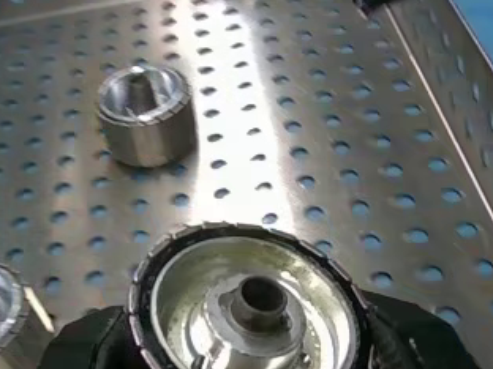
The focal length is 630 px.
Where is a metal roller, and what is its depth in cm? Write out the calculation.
Position in the image: (250, 357)
Edge pixels: (131, 357), (368, 357)
Span in pixels = 368 - 131 = 237 px
True span ~ 3.3 cm
Distance = focal length * true span / span in pixels = 630 * 3.3 / 237 = 8.8 cm
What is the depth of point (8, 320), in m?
0.185
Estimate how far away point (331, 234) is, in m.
0.226
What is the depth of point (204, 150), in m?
0.263
